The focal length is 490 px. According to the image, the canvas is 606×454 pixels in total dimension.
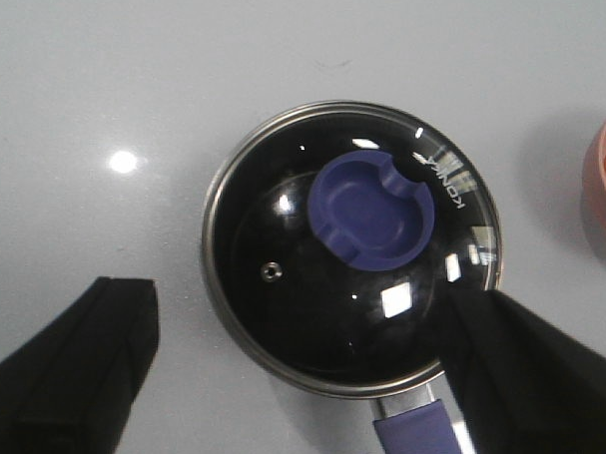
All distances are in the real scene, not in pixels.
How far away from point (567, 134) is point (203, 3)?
0.33 m

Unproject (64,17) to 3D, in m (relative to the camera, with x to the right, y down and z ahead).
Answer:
(-0.202, -0.177, 0.411)

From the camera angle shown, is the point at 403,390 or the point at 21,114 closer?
the point at 403,390

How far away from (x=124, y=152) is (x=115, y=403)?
329 millimetres

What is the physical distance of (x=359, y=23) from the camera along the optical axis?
1.417 feet

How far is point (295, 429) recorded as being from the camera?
33.5 centimetres

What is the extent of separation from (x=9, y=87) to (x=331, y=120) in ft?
0.89

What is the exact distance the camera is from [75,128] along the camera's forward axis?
0.38 metres

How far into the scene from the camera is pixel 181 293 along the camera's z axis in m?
0.35

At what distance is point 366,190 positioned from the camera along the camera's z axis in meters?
0.24

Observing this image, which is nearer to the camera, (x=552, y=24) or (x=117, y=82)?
(x=117, y=82)

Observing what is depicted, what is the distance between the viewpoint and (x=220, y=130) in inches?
15.44

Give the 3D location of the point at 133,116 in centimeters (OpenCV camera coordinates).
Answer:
(-13.6, -8.9, 39.0)

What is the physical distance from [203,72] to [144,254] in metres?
0.16

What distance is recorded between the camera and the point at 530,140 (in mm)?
410

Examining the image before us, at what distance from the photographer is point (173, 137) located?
0.39 m

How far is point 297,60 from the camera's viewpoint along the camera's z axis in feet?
1.36

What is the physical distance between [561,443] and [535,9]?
0.48 m

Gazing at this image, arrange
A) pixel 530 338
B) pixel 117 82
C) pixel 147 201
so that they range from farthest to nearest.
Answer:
pixel 117 82
pixel 147 201
pixel 530 338

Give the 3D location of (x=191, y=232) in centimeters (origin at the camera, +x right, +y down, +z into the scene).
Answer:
(-8.3, 0.4, 36.7)

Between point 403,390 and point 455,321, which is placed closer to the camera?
point 455,321

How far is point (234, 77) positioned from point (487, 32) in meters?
0.23

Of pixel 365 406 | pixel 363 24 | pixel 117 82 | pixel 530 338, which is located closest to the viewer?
pixel 530 338
